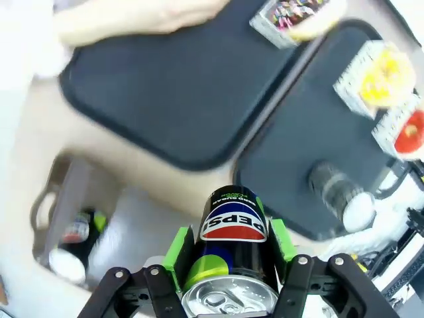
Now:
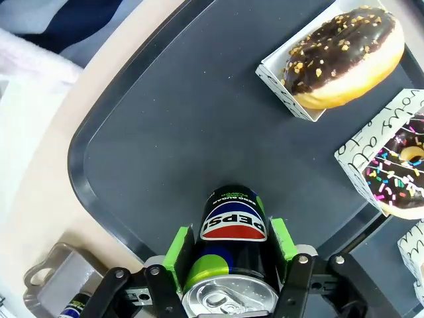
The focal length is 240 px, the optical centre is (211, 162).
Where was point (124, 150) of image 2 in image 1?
[102, 54]
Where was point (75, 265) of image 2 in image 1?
[74, 180]
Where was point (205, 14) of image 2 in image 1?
out of view
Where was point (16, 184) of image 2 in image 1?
[14, 127]
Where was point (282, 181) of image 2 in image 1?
[217, 44]
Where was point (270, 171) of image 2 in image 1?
[207, 40]
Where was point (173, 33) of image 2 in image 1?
out of view
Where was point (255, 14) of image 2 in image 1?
out of view
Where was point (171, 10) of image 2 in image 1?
out of view
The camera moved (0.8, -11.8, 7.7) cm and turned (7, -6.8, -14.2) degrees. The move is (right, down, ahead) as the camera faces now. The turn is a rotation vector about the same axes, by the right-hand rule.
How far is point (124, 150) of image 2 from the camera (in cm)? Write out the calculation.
Match in image 1: (102, 54)
Lens distortion: too large to triangulate
Depth ≈ 21.4 cm
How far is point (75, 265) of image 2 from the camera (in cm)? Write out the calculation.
Match in image 1: (74, 180)
Lens distortion: too large to triangulate
Depth ≈ 26.4 cm
